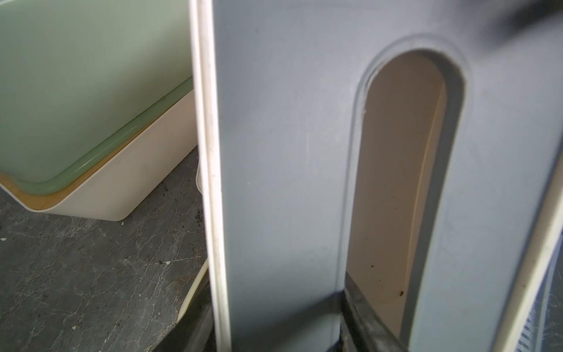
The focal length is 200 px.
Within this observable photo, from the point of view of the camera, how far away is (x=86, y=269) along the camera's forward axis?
211 mm

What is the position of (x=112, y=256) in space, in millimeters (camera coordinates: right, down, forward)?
(-188, 92, 219)

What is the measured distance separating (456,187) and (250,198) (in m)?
0.07

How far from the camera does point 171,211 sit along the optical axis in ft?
0.80

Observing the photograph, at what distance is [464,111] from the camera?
0.198 feet

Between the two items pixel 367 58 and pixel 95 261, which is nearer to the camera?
pixel 367 58

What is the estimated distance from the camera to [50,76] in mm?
110

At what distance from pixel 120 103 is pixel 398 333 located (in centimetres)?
22.3

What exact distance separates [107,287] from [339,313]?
254 mm

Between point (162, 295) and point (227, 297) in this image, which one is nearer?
point (227, 297)

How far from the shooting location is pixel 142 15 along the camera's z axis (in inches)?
5.08

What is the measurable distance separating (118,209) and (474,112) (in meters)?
0.28

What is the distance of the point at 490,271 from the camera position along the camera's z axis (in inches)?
3.12

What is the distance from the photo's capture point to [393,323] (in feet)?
0.30

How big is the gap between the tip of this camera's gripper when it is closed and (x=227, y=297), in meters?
0.03

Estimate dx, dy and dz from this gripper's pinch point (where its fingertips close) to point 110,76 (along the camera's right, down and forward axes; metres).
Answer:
(-0.118, -0.110, 0.041)

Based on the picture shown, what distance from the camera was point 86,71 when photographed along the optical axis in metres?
0.12

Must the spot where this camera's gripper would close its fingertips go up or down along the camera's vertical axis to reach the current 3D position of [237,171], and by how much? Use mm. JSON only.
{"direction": "up", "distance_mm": 50}

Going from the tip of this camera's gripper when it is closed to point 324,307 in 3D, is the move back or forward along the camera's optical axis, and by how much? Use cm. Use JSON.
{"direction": "back", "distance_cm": 1.8}

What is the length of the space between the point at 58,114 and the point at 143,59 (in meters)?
0.06

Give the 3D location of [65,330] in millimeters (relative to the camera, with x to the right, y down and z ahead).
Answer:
(-211, 149, 193)

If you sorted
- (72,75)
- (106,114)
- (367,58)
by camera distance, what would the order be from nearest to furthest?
(367,58), (72,75), (106,114)

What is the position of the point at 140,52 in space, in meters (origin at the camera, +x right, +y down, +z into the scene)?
(-0.103, -0.079, 0.143)

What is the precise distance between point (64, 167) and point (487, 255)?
0.833ft

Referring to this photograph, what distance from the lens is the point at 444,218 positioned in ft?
0.23

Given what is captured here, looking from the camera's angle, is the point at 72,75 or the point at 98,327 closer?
the point at 72,75

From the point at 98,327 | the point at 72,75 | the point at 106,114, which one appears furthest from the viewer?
the point at 98,327
